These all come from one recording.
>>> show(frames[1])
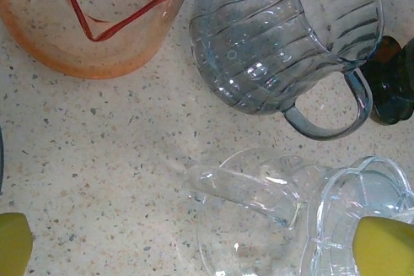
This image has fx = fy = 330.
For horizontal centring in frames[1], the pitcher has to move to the left.
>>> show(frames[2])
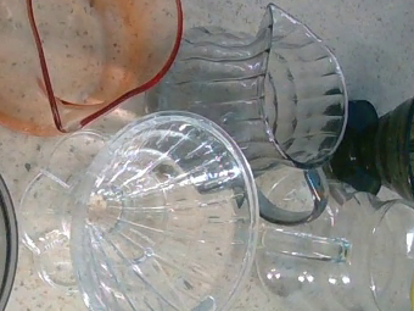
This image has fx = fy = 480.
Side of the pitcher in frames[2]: left.
